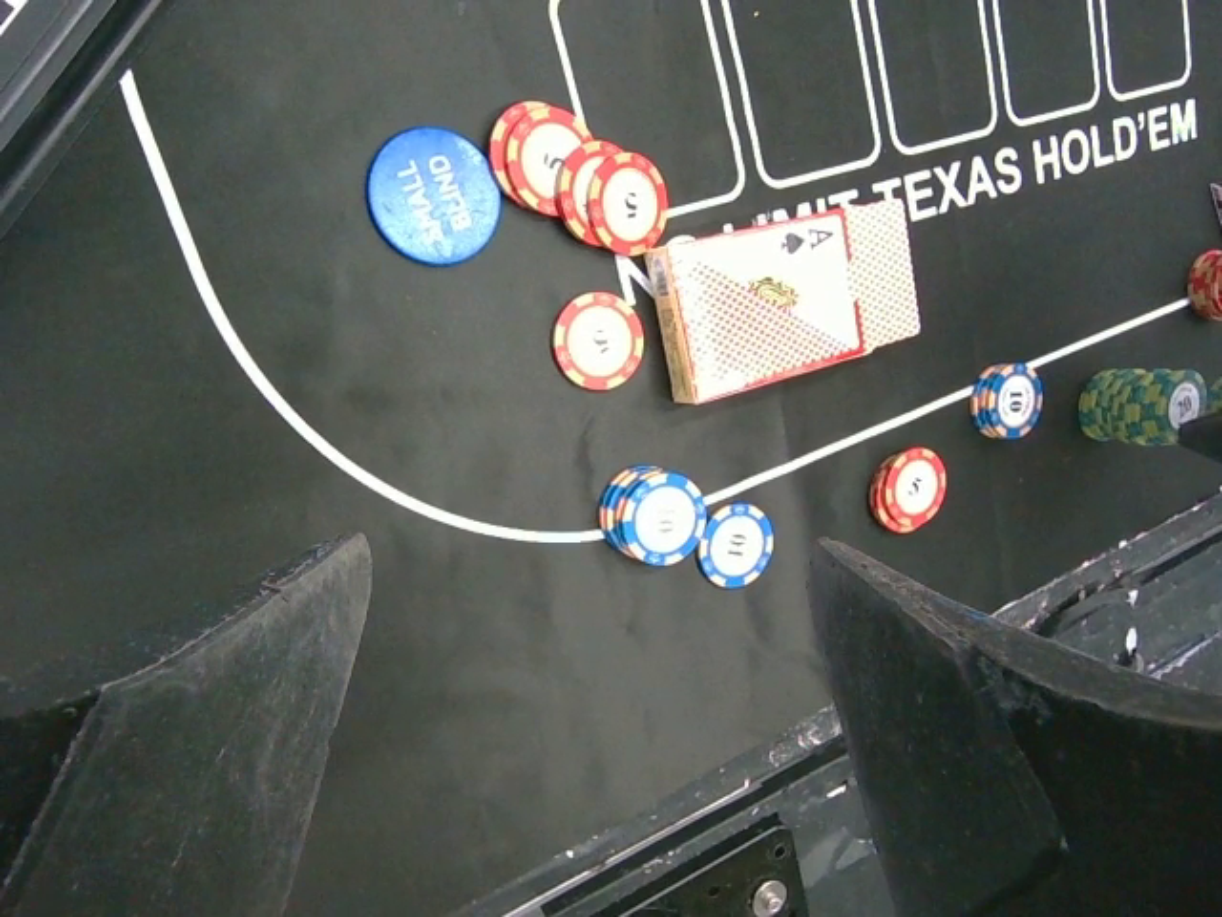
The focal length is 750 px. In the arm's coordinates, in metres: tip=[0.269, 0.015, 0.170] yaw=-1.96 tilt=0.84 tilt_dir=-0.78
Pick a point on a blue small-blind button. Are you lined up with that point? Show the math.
Blue small-blind button: at (436, 195)
Spot straight below the gripper: (436, 469)
Error right in the image ≈ 0.000 m
Error up in the image ≈ 0.102 m
Image right, in the arm's axes = (cos(yaw), sin(yaw)) = (cos(-1.96), sin(-1.96)) = (-0.379, -0.925)
Image up, in the arm's axes = (-sin(yaw), cos(yaw)) = (0.925, -0.379)
Move = error right · image right + error up · image up = 0.000 · (-0.379, -0.925) + 0.102 · (0.925, -0.379) = (0.094, -0.039) m
New position = tip + move = (0.269, 0.015) + (0.094, -0.039) = (0.363, -0.024) m
Length of the move = √(0.094² + (-0.039)²) = 0.102 m
Lined up (within 0.02 m)? 0.102 ≥ 0.02, so no
